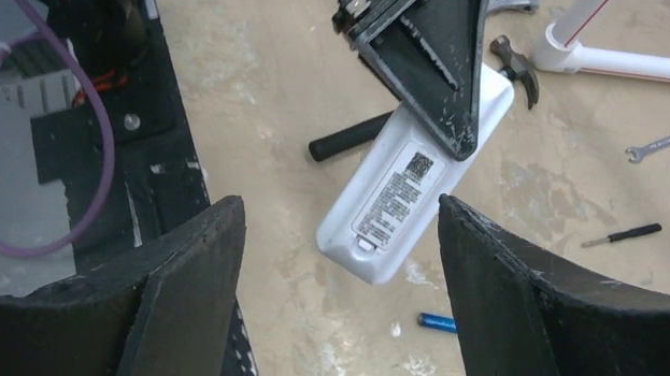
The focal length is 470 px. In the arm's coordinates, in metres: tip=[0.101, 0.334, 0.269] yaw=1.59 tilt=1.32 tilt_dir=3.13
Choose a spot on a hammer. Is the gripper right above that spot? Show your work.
Hammer: pixel (514, 63)
Going straight down, the gripper lands at: (313, 310)
Gap right in the image ≈ 0.194 m
Gap up in the image ≈ 0.232 m
Image right, in the arm's axes = (cos(yaw), sin(yaw)) = (cos(1.59), sin(1.59)) = (-0.019, 1.000)
Image up, in the arm's axes = (-sin(yaw), cos(yaw)) = (-1.000, -0.019)
Move = gap right × image right + gap up × image up = 0.194 × (-0.019, 1.000) + 0.232 × (-1.000, -0.019) = (-0.236, 0.190) m
New position = tip + move = (0.101, 0.334) + (-0.236, 0.190) = (-0.135, 0.524) m
Distance to move = √((-0.236)² + 0.190²) = 0.303 m
Lined up (within 0.02 m)? 0.303 ≥ 0.02, so no
